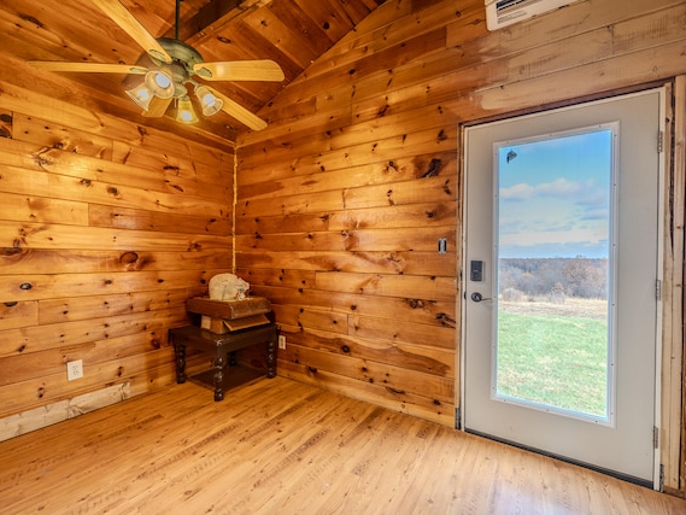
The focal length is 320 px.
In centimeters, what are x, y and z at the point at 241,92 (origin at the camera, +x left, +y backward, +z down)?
(93, -291, -150)

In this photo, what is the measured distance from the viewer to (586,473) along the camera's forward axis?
1.77m

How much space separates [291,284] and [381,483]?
1.70 m

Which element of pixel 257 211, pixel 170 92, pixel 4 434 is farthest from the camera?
pixel 257 211

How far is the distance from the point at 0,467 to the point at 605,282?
3.38m

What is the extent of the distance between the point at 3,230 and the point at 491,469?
3.14 metres

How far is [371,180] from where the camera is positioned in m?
2.51

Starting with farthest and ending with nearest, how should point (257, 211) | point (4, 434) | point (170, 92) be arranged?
point (257, 211) > point (4, 434) > point (170, 92)

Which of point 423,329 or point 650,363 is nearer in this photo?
point 650,363

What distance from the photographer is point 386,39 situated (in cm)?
249

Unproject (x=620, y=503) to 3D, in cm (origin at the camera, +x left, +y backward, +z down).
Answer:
(-130, -158, 115)

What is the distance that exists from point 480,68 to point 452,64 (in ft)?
0.63

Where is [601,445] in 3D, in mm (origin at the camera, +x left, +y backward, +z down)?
(-1367, -1785, 999)

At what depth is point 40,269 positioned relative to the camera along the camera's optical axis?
2.03m

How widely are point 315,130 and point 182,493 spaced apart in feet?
8.65

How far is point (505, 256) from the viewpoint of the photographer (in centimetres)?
203

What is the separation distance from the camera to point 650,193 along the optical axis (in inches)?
66.6

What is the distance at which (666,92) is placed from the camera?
167 cm

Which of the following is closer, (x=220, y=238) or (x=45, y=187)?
(x=45, y=187)

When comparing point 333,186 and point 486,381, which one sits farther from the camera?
point 333,186

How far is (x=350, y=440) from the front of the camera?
204 cm

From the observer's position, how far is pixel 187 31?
2.07 m

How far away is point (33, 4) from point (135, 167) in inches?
40.9
